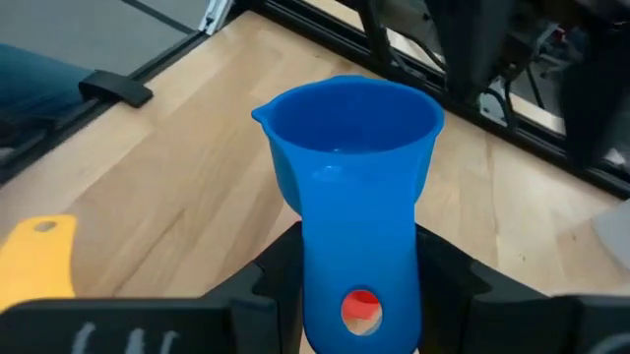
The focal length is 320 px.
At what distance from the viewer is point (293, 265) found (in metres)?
0.076

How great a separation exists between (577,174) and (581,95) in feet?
1.572

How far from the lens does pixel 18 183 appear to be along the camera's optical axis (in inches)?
8.94

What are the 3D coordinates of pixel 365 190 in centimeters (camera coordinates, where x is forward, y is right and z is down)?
(9.7, 1.5, 0.4)

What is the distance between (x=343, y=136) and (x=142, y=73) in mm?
277

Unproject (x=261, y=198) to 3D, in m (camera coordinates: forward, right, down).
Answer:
(0.289, -0.049, 0.018)

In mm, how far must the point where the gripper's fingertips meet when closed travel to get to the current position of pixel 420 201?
269

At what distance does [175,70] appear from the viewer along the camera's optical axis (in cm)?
35.3

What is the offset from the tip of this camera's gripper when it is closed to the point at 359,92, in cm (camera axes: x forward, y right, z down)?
(4.3, 1.0, -5.9)

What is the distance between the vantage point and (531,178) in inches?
18.14

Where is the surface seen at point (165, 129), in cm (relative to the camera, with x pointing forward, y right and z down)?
(30.0, -14.2, -4.7)

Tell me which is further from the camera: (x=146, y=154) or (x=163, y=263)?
(x=146, y=154)

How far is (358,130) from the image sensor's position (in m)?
0.158

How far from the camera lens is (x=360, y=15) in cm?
45.1

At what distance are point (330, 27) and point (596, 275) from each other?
0.495m

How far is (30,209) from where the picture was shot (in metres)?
0.219

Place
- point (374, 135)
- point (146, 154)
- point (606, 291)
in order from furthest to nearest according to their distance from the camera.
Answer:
point (606, 291), point (146, 154), point (374, 135)

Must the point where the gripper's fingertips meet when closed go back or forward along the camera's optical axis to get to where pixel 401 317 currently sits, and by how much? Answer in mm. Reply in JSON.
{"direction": "back", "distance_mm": 28}

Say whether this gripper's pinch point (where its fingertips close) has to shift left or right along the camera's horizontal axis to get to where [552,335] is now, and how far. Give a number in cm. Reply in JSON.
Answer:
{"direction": "right", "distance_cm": 2.0}

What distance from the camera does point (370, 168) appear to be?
102mm

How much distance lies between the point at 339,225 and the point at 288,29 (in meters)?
0.471

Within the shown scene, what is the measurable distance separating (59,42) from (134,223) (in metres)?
1.649

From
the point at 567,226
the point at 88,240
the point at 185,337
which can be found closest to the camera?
the point at 185,337

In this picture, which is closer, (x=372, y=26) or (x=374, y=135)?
(x=374, y=135)

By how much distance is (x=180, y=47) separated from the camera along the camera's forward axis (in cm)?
37.9

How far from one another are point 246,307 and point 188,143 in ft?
0.924

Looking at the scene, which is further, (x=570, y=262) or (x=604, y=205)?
(x=604, y=205)
